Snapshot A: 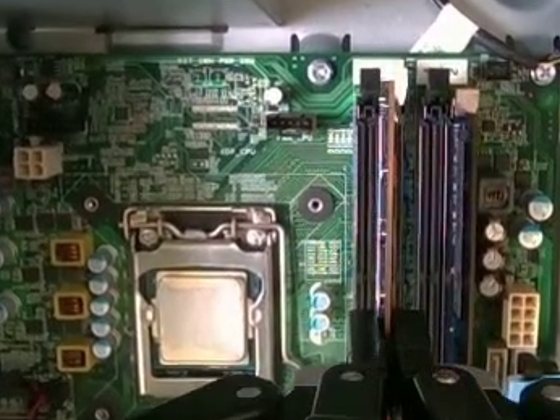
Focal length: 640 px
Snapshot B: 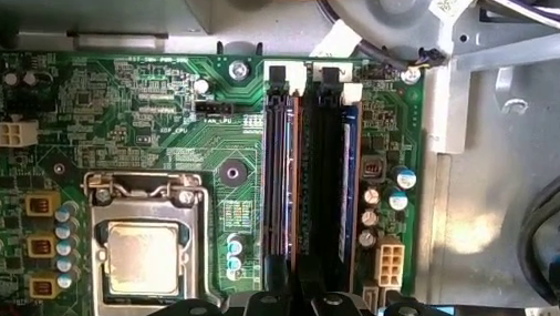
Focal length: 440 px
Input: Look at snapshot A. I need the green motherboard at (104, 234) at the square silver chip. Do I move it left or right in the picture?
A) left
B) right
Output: B) right
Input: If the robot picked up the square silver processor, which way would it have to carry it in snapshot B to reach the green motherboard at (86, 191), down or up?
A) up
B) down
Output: A) up
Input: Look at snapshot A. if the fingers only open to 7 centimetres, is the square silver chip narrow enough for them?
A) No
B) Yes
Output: B) Yes
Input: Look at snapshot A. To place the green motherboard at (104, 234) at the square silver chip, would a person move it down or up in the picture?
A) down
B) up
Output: A) down
